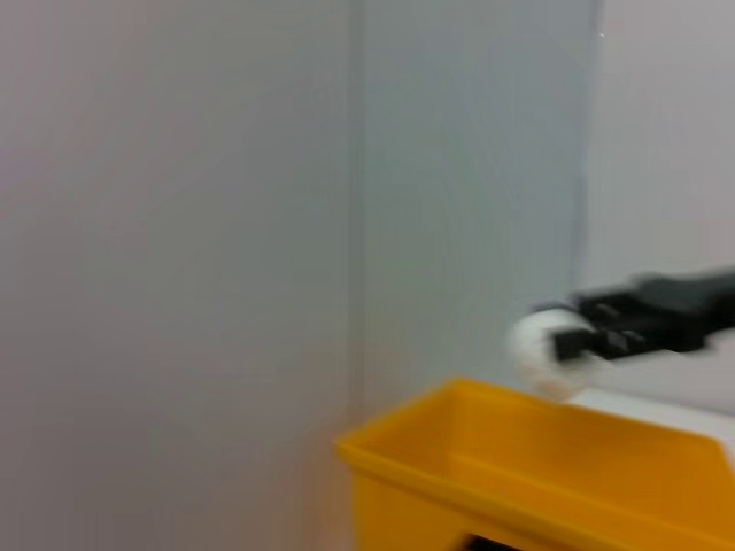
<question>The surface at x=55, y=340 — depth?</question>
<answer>about 318mm</answer>
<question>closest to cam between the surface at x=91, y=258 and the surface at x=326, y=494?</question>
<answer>the surface at x=91, y=258</answer>
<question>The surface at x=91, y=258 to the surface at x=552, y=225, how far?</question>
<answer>about 506mm</answer>
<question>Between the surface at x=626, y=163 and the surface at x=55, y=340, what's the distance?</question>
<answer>about 636mm</answer>
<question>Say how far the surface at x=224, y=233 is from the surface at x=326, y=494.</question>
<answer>about 202mm</answer>
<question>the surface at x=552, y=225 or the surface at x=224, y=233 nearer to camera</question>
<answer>the surface at x=224, y=233</answer>
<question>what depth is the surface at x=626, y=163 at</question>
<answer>about 765mm</answer>
